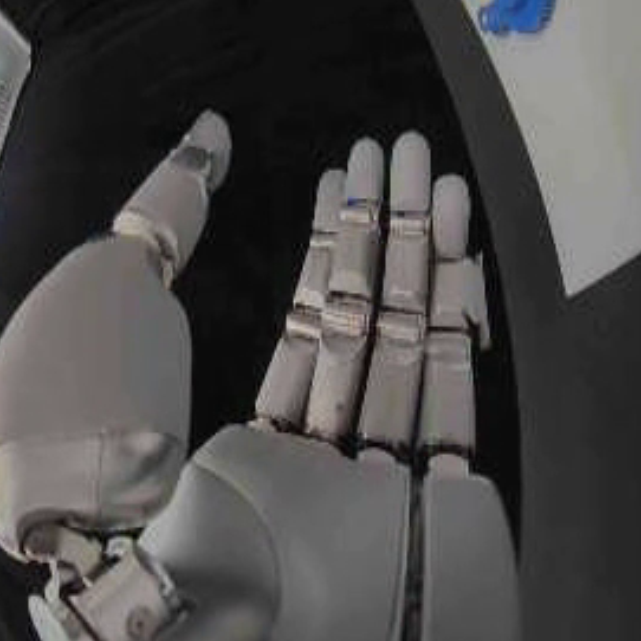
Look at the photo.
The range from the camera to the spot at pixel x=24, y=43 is 92.3 centimeters.
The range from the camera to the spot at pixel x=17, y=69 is 92.9 centimeters.
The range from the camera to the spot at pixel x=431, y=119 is 60.0 centimeters.
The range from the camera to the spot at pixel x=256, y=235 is 63.2 centimeters.
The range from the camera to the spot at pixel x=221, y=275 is 63.2 centimeters.
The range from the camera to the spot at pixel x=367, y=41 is 64.4 centimeters.
